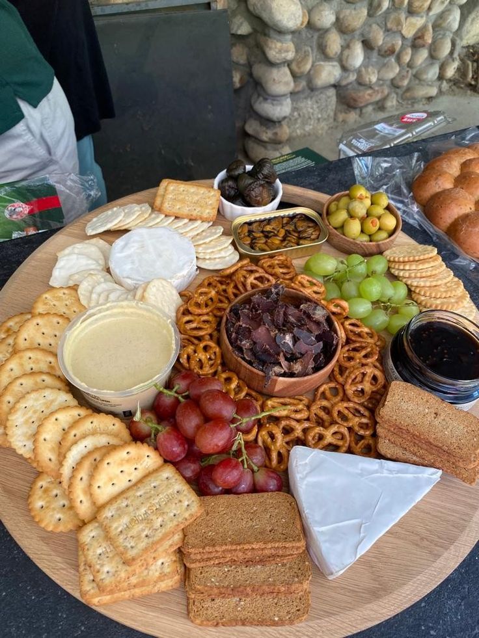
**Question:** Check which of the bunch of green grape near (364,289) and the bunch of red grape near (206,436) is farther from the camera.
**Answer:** the bunch of green grape

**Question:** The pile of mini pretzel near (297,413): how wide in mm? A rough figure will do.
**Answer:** 196 millimeters

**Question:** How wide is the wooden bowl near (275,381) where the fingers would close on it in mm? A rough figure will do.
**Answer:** 92 millimeters

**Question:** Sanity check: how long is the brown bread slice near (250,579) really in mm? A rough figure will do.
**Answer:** 84 millimeters

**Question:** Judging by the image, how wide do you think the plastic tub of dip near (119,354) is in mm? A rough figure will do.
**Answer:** 95 millimeters

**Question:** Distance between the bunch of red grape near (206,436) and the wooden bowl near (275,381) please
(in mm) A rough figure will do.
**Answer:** 74 millimeters

